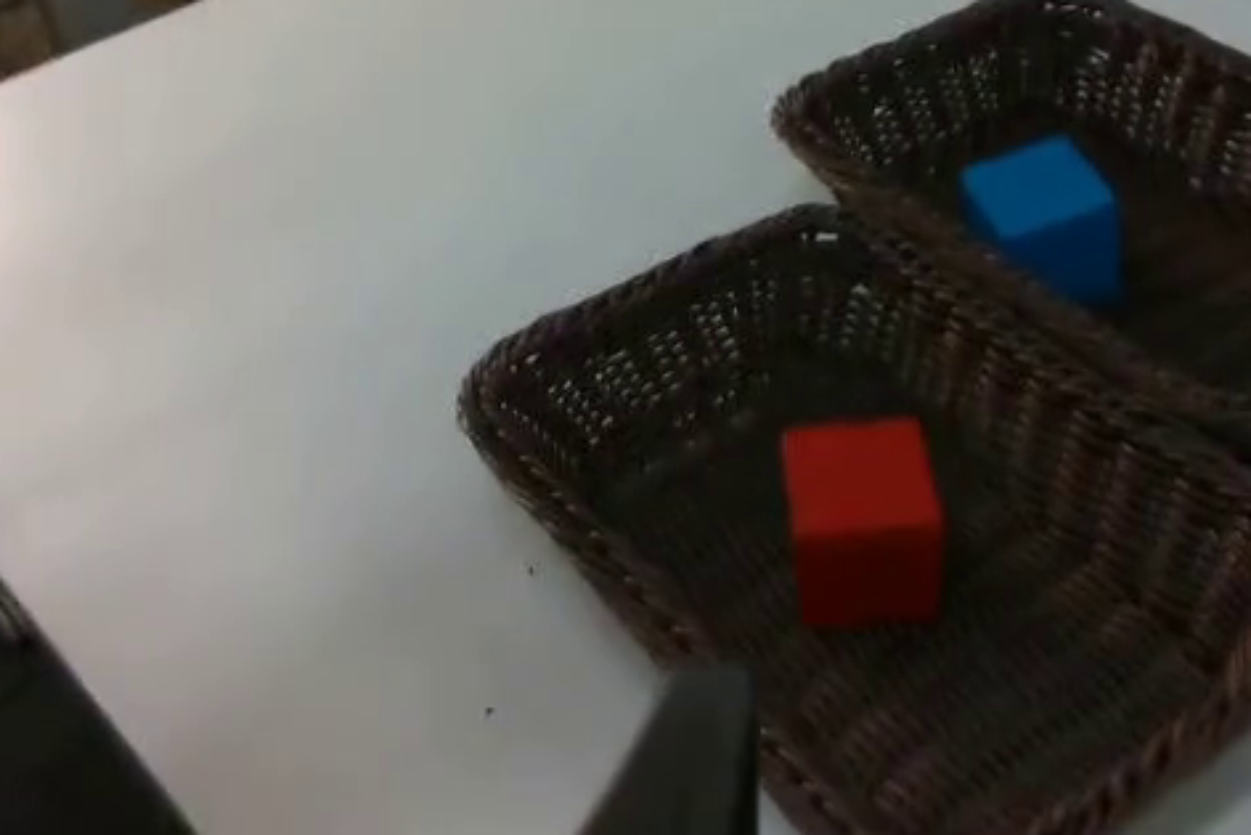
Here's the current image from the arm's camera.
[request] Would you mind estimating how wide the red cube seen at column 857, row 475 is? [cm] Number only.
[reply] 4.9
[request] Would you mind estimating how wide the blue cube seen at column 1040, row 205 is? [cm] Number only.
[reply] 5.1
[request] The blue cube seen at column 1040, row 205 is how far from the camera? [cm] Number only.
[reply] 66.0
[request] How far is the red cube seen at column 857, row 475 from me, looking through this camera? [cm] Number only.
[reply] 55.0
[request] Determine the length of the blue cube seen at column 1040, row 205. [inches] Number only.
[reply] 2.9
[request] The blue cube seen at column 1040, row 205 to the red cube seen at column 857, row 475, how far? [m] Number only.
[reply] 0.170
